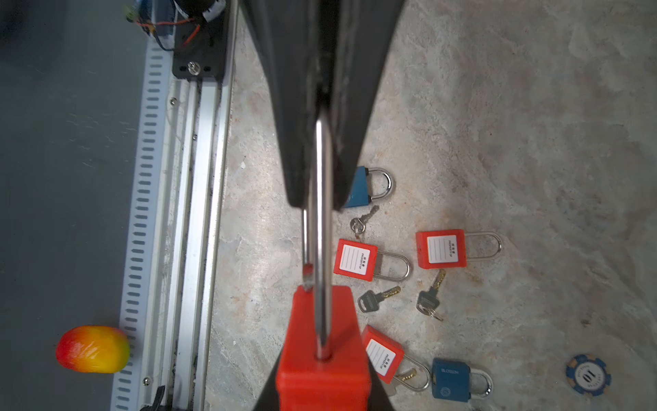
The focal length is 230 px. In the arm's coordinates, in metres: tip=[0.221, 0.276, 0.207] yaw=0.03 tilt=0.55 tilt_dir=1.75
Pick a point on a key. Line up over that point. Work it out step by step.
Key: pixel (368, 301)
Going straight down, the gripper lands at: (327, 276)
Gap right in the image ≈ 0.049 m
Gap up in the image ≈ -0.026 m
Image right, in the arm's axes = (cos(yaw), sin(yaw)) = (cos(0.03), sin(0.03)) = (1.000, 0.030)
Image up, in the arm's axes = (-sin(yaw), cos(yaw)) = (-0.030, 1.000)
Move = gap right * image right + gap up * image up = 0.049 * (1.000, 0.030) + (-0.026) * (-0.030, 1.000) = (0.050, -0.025) m
Goal = tip + move = (0.221, 0.276) + (0.050, -0.025) = (0.271, 0.251) m
Distance to move = sqrt(0.050^2 + (-0.025)^2) = 0.056 m
Lined up before moving (within 0.02 m)? 0.056 >= 0.02, so no
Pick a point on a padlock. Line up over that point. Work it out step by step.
Padlock: pixel (441, 246)
Going straight down, the gripper lands at: (327, 276)
Gap right in the image ≈ 0.126 m
Gap up in the image ≈ 0.036 m
Image right, in the arm's axes = (cos(yaw), sin(yaw)) = (cos(0.03), sin(0.03)) = (1.000, 0.030)
Image up, in the arm's axes = (-sin(yaw), cos(yaw)) = (-0.030, 1.000)
Move = gap right * image right + gap up * image up = 0.126 * (1.000, 0.030) + 0.036 * (-0.030, 1.000) = (0.125, 0.040) m
Goal = tip + move = (0.221, 0.276) + (0.125, 0.040) = (0.346, 0.316) m
Distance to move = sqrt(0.125^2 + 0.040^2) = 0.131 m
Lined up before moving (within 0.02 m)? 0.131 >= 0.02, so no
